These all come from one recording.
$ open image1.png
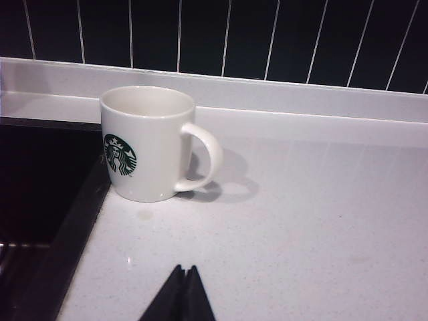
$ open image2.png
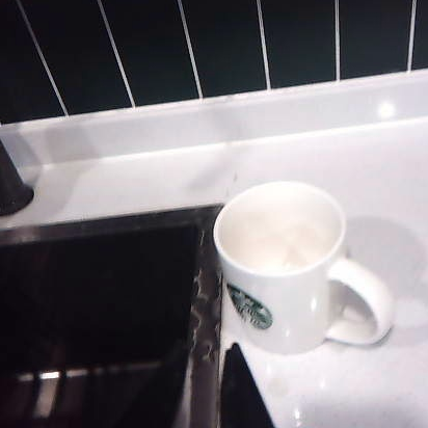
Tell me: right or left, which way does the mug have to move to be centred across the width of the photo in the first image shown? right
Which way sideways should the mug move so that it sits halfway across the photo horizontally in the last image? left
